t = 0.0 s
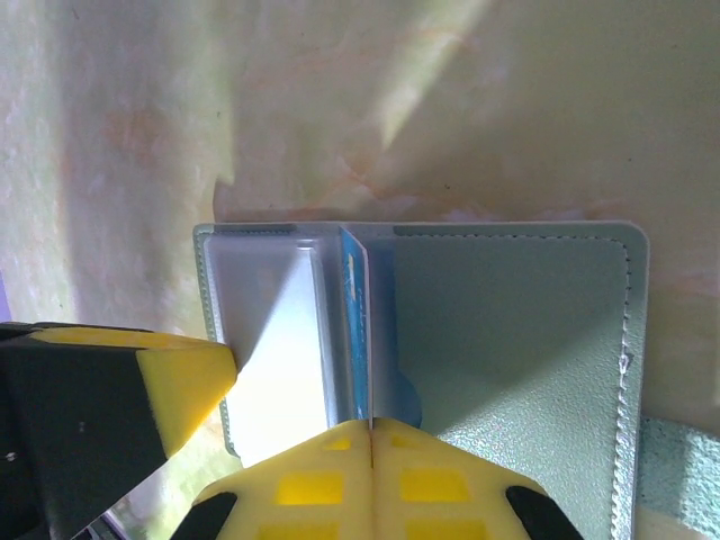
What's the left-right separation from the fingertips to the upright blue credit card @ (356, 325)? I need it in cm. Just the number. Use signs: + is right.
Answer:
-0.4
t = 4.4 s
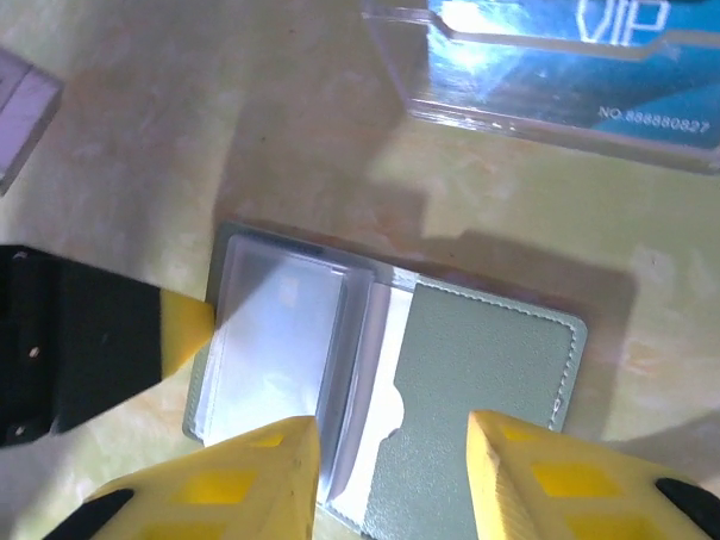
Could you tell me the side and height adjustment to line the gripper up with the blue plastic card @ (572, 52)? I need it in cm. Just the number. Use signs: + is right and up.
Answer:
(+4.8, +6.9)
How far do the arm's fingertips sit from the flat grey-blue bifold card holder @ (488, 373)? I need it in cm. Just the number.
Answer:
6.7
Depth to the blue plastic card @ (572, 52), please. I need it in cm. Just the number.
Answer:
12.3
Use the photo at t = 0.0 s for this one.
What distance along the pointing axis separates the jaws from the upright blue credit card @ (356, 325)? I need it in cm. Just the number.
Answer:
4.0
